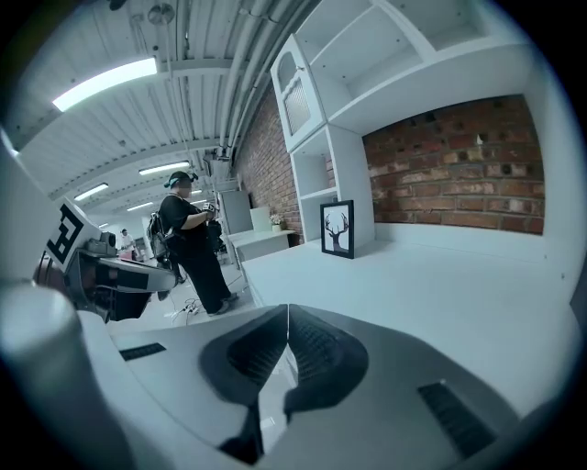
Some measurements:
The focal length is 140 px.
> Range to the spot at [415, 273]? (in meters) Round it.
0.28 m
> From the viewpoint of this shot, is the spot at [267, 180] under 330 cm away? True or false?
true
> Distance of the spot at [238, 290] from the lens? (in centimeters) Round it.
179 cm
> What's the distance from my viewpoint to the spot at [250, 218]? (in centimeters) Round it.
262 cm
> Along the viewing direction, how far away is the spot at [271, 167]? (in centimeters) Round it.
159 cm
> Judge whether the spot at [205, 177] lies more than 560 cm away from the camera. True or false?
false
